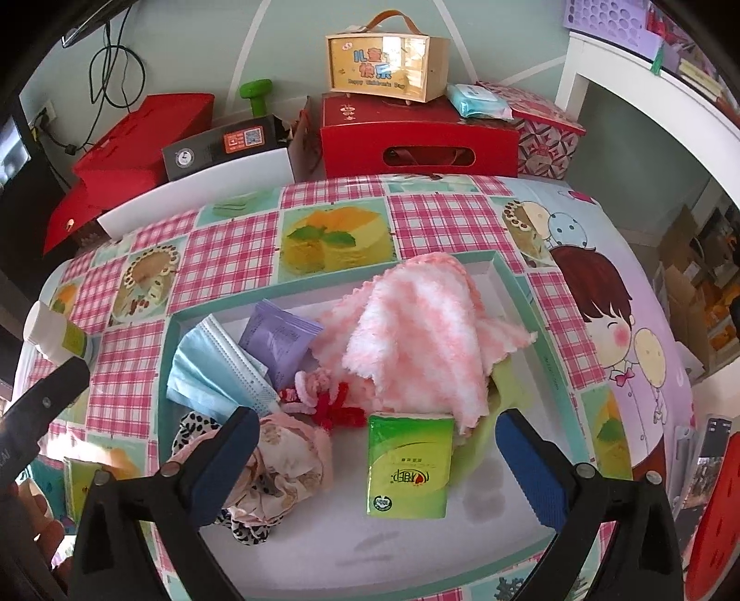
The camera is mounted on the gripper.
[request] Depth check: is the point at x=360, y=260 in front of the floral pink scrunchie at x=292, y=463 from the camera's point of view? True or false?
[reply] False
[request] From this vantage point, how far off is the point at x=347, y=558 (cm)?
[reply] ~14.2cm
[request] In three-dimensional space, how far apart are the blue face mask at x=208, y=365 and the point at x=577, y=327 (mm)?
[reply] ~316mm
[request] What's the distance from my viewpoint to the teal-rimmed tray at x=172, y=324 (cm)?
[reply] ~19.9cm
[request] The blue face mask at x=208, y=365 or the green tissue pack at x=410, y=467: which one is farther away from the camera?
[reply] The blue face mask
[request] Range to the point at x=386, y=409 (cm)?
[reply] ~16.3cm
